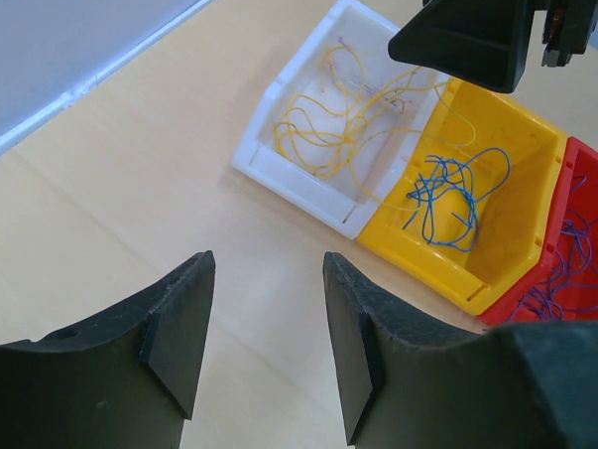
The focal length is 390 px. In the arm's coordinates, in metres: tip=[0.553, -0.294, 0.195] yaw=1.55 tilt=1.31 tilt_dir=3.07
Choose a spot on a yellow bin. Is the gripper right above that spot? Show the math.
Yellow bin: pixel (473, 279)
Going straight down, the gripper lands at: (234, 324)
Offset right in the picture ≈ 0.185 m
Offset up in the picture ≈ 0.033 m
Picture right, in the arm's axes = (cos(yaw), sin(yaw)) = (cos(1.55), sin(1.55)) = (0.021, 1.000)
Picture up, in the arm's axes = (-sin(yaw), cos(yaw)) = (-1.000, 0.021)
Move = offset right * picture right + offset up * picture up = 0.185 * (0.021, 1.000) + 0.033 * (-1.000, 0.021) = (-0.029, 0.186) m
New position = tip + move = (0.553, -0.294) + (-0.029, 0.186) = (0.524, -0.108) m
Distance to move = sqrt((-0.029)^2 + 0.186^2) = 0.188 m
Lined up (within 0.02 m)? 0.188 >= 0.02, so no
